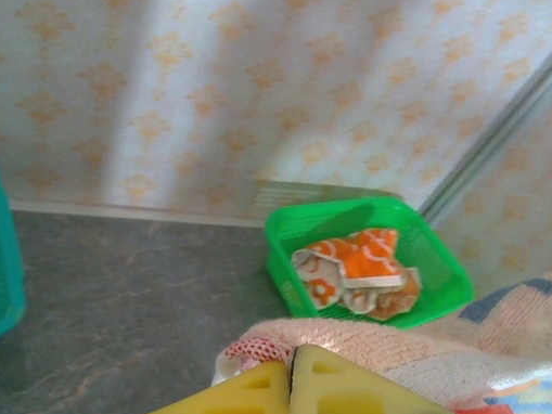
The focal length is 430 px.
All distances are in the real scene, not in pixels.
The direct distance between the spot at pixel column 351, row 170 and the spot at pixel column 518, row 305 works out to 66 cm.
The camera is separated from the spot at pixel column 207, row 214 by 81 cm.
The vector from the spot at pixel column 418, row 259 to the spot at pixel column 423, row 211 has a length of 15 cm.
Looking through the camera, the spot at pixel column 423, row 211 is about 97 cm away.
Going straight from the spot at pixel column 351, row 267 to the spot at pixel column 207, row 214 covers 29 cm.
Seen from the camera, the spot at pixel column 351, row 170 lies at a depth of 83 cm.
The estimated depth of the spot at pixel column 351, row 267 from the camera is 72 cm.
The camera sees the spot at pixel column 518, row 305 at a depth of 18 cm.
